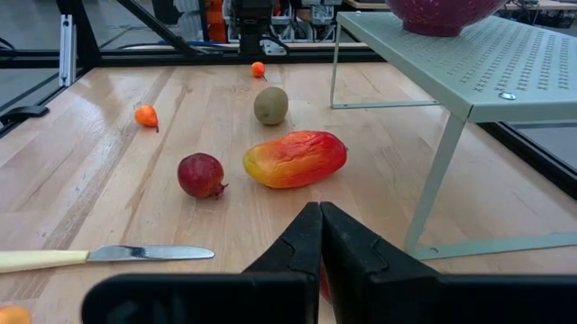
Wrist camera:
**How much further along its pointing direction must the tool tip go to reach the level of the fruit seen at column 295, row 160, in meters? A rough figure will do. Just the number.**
0.20

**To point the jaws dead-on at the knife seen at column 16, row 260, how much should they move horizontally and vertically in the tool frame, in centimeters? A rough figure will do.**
left by 25 and down by 11

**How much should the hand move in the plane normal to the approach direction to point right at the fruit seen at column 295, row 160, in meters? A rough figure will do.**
left by 0.01 and down by 0.05

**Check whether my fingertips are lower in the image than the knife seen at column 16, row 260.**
no

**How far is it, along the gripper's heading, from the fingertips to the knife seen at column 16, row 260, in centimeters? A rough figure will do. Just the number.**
10

